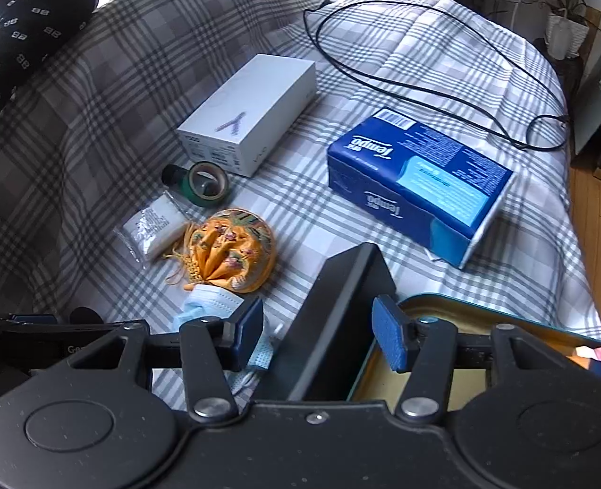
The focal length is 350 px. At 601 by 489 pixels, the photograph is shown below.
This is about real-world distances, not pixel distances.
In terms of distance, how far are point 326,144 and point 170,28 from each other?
0.258 meters

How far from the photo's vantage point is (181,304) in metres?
0.320

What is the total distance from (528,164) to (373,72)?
0.867ft

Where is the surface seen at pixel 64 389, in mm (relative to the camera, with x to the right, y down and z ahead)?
(-48, 30, 56)

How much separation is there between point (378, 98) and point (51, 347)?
0.455m

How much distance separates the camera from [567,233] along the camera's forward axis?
1.009ft

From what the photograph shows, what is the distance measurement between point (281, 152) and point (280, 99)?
0.063 metres

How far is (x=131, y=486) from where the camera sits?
3.8 centimetres

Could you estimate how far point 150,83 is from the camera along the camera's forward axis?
0.370 m

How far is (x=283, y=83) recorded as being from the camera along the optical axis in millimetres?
404

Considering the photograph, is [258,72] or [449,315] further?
[258,72]

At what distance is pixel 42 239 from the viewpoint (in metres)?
0.314

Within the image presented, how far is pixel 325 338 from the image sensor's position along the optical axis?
0.735 feet

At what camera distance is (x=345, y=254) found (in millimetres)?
277

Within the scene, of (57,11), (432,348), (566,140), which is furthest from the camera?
(566,140)

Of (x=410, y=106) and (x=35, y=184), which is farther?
(x=410, y=106)

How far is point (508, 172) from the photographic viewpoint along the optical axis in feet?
0.926

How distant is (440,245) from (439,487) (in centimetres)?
27.6

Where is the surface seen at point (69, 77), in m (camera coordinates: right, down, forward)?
(-0.256, -0.175, 0.293)

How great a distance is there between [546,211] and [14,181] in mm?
578

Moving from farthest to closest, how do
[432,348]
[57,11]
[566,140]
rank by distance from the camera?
[566,140], [57,11], [432,348]

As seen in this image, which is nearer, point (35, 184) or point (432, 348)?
point (432, 348)

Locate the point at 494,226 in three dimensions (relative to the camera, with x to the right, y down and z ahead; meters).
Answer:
(0.196, -0.016, 0.321)
